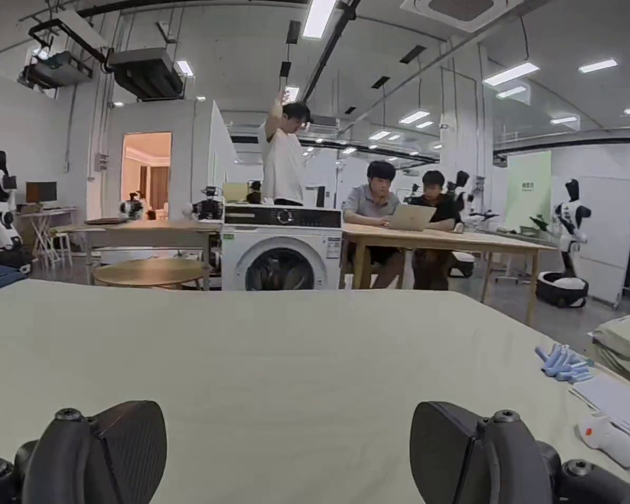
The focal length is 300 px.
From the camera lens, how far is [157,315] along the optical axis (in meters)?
0.672

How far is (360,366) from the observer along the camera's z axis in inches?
20.48

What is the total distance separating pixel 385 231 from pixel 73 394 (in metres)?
1.596

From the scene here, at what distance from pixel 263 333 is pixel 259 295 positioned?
1.006ft

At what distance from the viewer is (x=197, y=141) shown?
18.800 ft

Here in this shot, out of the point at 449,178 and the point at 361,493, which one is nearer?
the point at 361,493

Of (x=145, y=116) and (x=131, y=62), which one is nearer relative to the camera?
(x=131, y=62)

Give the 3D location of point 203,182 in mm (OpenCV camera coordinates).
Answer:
(-2321, -1496, 5915)

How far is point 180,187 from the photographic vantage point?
5779mm

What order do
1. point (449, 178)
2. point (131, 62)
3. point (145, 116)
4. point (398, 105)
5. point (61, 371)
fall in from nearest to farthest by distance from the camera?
point (61, 371), point (131, 62), point (145, 116), point (449, 178), point (398, 105)

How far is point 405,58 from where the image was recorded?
7.017 meters

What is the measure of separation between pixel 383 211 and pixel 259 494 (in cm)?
229.4

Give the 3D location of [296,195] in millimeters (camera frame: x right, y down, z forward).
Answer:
(-132, -424, 2210)

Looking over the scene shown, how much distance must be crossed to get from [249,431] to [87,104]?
674.1cm

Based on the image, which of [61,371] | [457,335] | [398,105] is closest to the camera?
[61,371]

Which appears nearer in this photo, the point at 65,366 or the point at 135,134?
the point at 65,366

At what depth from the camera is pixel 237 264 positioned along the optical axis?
1409mm

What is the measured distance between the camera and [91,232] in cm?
127.6

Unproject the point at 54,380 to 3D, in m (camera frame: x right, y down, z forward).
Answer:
(-0.412, 0.201, 0.325)

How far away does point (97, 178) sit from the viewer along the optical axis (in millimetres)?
4951

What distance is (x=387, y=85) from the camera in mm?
8861

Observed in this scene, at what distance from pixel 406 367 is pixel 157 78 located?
19.600ft

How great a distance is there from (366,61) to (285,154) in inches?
291.50
